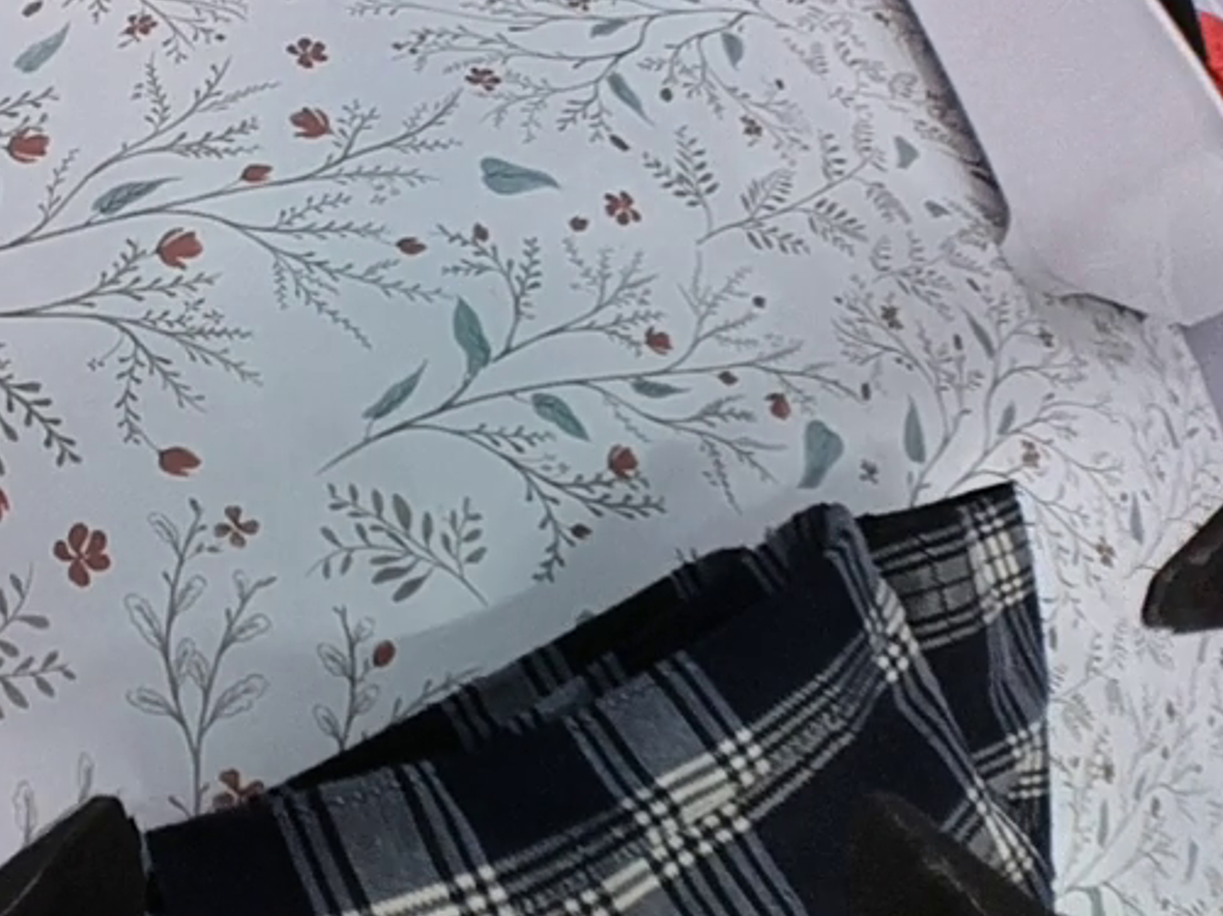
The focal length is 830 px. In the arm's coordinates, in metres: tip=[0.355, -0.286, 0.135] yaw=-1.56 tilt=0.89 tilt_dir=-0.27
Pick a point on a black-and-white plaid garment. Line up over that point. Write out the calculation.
Black-and-white plaid garment: pixel (599, 839)
Where the gripper would land: (382, 818)
Error right in the image ≈ 0.052 m
Error up in the image ≈ -0.007 m
Image right, in the arm's axes = (cos(yaw), sin(yaw)) = (cos(-1.56), sin(-1.56)) = (0.011, -1.000)
Image up, in the arm's axes = (-sin(yaw), cos(yaw)) = (1.000, 0.011)
Move = error right · image right + error up · image up = 0.052 · (0.011, -1.000) + (-0.007) · (1.000, 0.011) = (-0.006, -0.052) m
Goal = tip + move = (0.355, -0.286) + (-0.006, -0.052) = (0.349, -0.338) m
Length of the move = √((-0.006)² + (-0.052)²) = 0.052 m
Lined up to begin with (within 0.02 m)? 0.052 ≥ 0.02, so no
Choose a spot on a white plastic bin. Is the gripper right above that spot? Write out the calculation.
White plastic bin: pixel (1136, 184)
Where the gripper would land: (382, 818)
Error right in the image ≈ 0.352 m
Error up in the image ≈ 0.249 m
Image right, in the arm's axes = (cos(yaw), sin(yaw)) = (cos(-1.56), sin(-1.56)) = (0.011, -1.000)
Image up, in the arm's axes = (-sin(yaw), cos(yaw)) = (1.000, 0.011)
Move = error right · image right + error up · image up = 0.352 · (0.011, -1.000) + 0.249 · (1.000, 0.011) = (0.253, -0.349) m
Goal = tip + move = (0.355, -0.286) + (0.253, -0.349) = (0.608, -0.635) m
Length of the move = √(0.253² + (-0.349)²) = 0.431 m
Lined up (within 0.02 m)? 0.431 ≥ 0.02, so no
